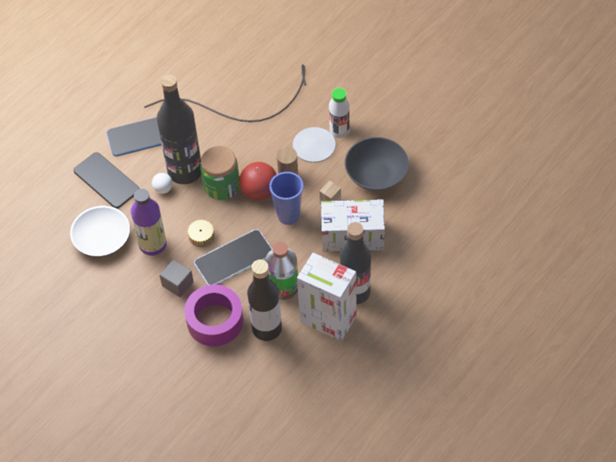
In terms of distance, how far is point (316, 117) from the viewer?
3072 millimetres

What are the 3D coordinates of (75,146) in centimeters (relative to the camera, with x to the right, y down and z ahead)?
(-50.4, -18.3, 305.0)

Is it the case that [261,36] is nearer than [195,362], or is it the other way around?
[195,362]

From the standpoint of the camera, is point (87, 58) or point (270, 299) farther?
point (87, 58)

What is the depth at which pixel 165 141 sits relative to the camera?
287.2 centimetres

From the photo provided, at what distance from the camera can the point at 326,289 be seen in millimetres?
2634

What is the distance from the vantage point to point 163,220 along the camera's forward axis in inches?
115.64

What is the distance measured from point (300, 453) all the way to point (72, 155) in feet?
2.816

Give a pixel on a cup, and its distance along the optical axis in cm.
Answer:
[287,196], 291.8 cm

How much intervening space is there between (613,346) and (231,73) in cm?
104.0

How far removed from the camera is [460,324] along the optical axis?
2.780m

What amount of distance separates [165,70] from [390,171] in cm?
57.2

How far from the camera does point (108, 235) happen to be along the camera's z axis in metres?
2.917

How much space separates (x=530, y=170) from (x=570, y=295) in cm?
31.1

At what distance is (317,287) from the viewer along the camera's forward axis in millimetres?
2640

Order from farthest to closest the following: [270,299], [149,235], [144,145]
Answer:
[144,145] > [149,235] > [270,299]

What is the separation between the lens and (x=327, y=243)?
285.8 centimetres

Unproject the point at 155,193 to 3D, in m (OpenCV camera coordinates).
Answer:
(-0.323, -0.079, 2.975)
